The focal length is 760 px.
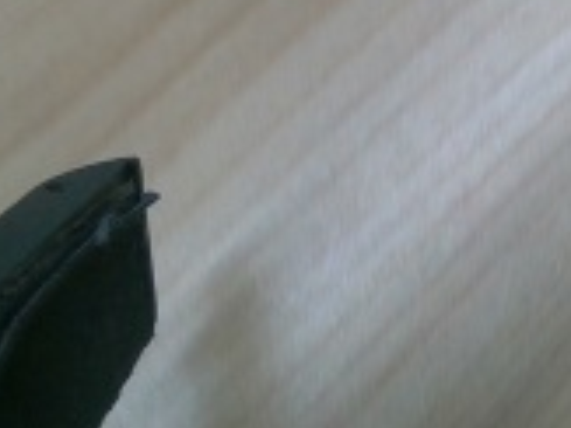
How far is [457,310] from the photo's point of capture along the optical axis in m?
0.125

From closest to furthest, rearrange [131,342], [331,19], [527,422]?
[131,342]
[527,422]
[331,19]

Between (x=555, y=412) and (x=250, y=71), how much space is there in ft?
0.258

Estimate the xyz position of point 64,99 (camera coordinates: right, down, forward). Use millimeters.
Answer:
(-39, -21, 143)

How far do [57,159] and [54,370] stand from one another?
0.070 meters

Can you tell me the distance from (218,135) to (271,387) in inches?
1.75

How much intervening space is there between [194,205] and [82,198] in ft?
0.164

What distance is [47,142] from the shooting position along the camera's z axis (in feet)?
0.465

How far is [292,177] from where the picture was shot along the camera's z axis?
13.4cm

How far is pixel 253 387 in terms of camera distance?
0.127m

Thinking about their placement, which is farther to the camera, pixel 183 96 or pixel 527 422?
pixel 183 96

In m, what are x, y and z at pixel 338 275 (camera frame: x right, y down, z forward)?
(0.009, 0.010, 0.129)

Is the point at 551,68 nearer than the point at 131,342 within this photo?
No

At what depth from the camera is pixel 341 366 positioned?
12.6cm

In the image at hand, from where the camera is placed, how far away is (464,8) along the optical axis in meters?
0.137

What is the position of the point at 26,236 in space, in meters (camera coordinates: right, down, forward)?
(-0.025, 0.002, 0.078)

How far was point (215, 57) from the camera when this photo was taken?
0.141 metres

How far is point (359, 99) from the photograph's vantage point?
0.136 m

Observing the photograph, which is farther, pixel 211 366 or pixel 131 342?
pixel 211 366

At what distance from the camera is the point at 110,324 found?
88 millimetres

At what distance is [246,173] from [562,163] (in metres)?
0.055

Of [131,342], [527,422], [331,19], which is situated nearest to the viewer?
[131,342]

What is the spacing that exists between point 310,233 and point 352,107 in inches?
0.94
